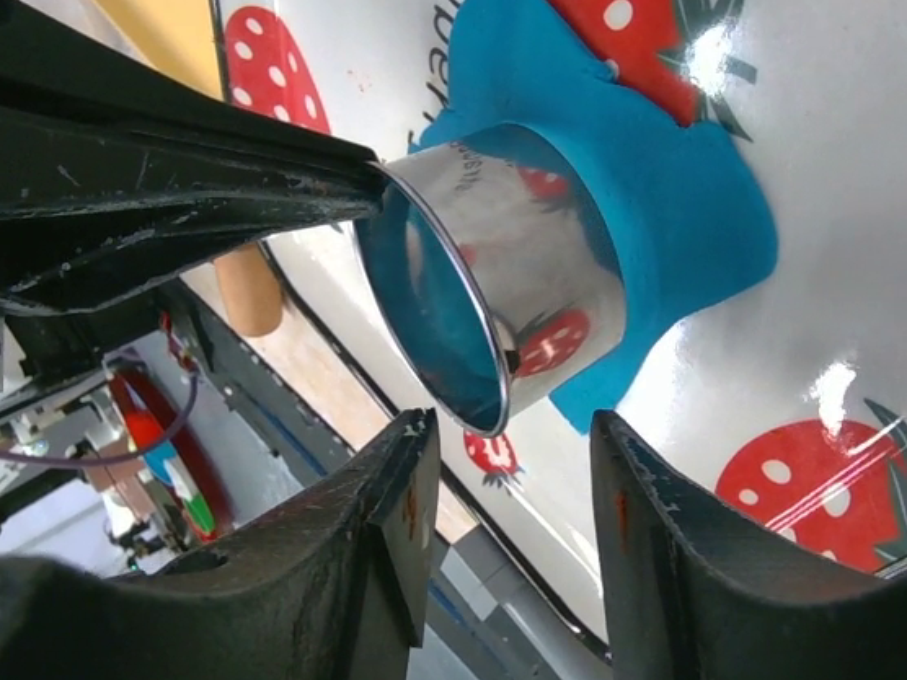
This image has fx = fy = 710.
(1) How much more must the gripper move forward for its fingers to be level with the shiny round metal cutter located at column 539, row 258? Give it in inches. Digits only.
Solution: 1.0
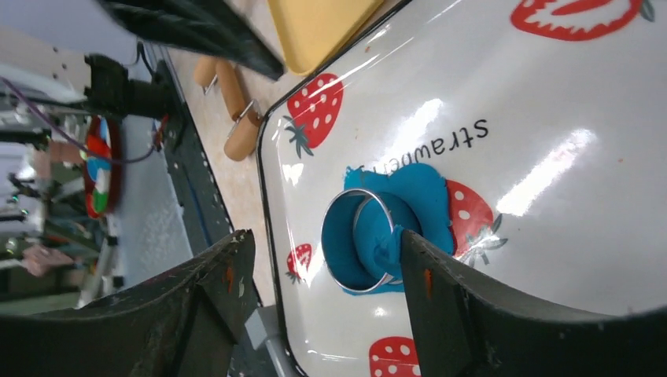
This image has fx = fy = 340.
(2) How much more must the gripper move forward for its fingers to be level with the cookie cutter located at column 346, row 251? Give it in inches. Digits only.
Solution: 2.2
